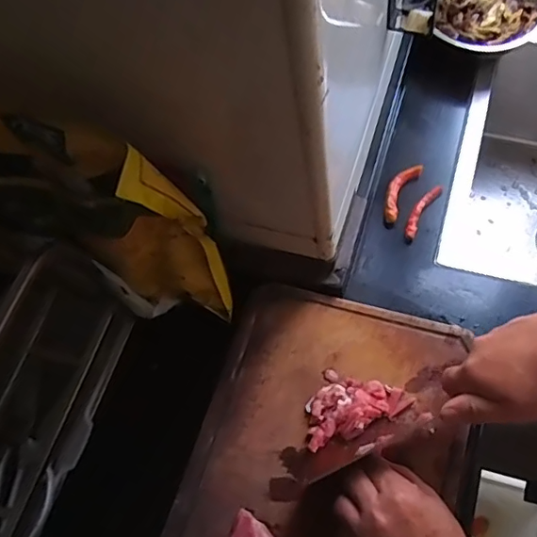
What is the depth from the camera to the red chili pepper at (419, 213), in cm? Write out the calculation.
Opposite edges: (438, 185), (405, 241)
Real size parallel to the image plane ~ 8.1 cm
Size in the image = sqrt((438 - 405)**2 + (241 - 185)**2) = 65 px
Focal length ~ 530 px
Distance = focal length * real size / size in the image = 530 * 8.1 / 65 = 66.0 cm
